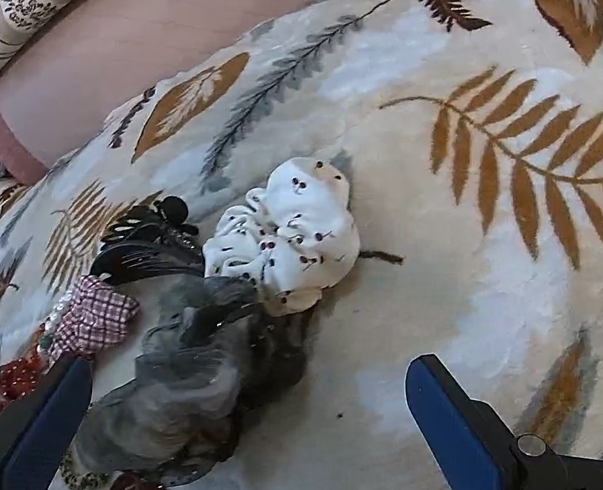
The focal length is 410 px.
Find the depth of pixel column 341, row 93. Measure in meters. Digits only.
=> 0.283
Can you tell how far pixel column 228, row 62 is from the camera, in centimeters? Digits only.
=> 42.8
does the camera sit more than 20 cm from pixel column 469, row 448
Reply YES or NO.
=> NO
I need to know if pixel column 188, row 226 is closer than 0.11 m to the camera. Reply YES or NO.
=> NO
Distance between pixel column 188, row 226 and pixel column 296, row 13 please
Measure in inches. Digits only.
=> 12.3
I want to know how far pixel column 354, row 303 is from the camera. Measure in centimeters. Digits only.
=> 19.0
